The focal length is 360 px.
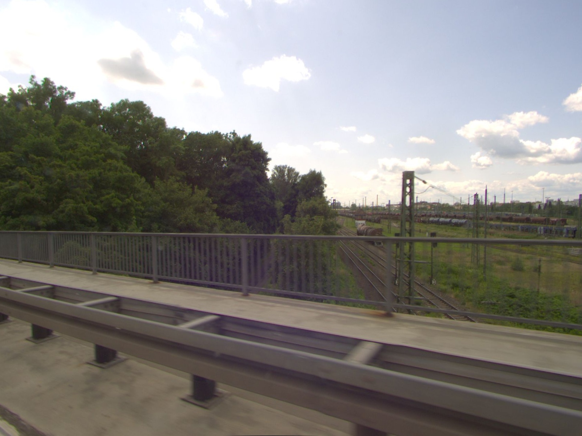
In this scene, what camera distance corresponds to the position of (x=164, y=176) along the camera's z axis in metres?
45.0

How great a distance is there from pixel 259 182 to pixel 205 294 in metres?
28.0

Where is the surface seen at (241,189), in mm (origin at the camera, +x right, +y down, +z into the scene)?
(-7362, -4121, 52654)

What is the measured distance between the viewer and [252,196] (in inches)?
2064

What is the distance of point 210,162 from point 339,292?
31371 mm

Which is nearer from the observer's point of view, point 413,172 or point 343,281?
point 413,172

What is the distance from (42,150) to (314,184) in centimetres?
5047

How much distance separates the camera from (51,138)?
24262 mm

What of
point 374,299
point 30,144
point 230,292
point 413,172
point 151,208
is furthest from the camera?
point 230,292

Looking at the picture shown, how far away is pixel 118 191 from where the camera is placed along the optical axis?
2437 centimetres

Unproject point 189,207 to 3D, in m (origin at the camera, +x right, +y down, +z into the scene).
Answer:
(-9.75, -1.00, 33.70)

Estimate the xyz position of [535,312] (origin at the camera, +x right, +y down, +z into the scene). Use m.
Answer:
(20.31, 7.58, 30.83)

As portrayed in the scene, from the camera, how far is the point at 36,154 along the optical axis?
23.7 metres

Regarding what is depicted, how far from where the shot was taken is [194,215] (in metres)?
31.6

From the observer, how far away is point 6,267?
987 centimetres

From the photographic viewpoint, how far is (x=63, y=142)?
1068 inches

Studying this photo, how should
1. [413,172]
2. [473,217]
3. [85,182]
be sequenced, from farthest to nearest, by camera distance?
[473,217] → [85,182] → [413,172]

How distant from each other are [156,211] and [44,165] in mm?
11094

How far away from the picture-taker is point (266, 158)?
59.2m

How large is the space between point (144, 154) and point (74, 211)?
33.4 m

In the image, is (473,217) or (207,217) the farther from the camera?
(473,217)

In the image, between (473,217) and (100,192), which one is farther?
(473,217)

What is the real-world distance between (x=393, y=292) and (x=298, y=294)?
70.9ft
